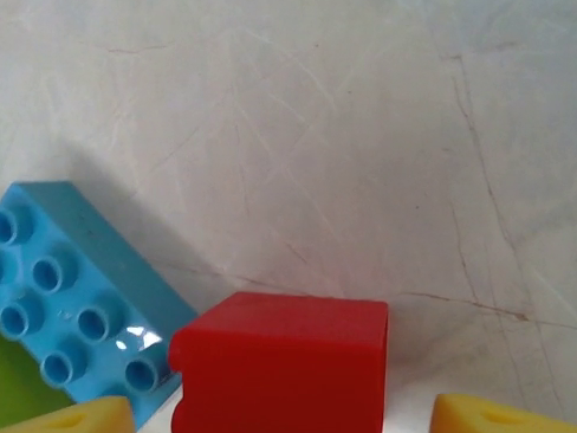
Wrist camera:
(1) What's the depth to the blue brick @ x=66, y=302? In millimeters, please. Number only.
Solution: 110
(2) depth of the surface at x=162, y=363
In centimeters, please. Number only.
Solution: 10.3
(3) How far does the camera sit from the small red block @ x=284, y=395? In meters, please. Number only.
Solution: 0.084
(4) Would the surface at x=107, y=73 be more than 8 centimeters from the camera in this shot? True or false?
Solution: true
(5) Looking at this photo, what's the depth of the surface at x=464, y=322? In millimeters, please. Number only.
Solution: 106
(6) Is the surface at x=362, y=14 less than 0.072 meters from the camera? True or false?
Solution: false
